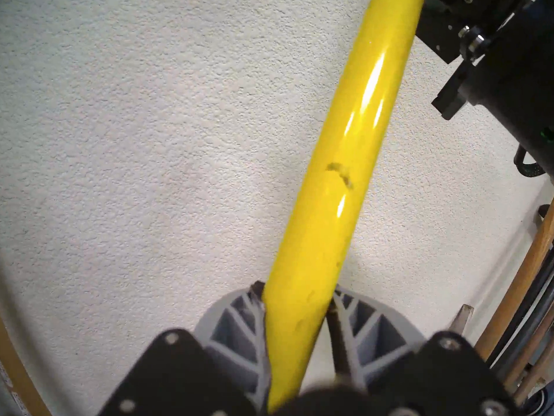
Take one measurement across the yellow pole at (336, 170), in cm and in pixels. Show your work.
True span ≈ 2.5 cm
Edge pixels: (309, 161), (369, 182)
Span in the image = √((369 - 309)² + (182 - 161)²) = 64 px
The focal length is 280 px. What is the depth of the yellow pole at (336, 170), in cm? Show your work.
Distance from the camera = focal length · true span / span in the image = 280 · 2.5 / 64 = 10.9 cm
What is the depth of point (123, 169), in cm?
22.3
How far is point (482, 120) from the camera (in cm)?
40.1
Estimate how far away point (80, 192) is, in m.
0.21
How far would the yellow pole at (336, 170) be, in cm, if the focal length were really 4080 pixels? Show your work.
Distance from the camera = focal length · true span / span in the image = 4080 · 2.5 / 64 = 159.4 cm
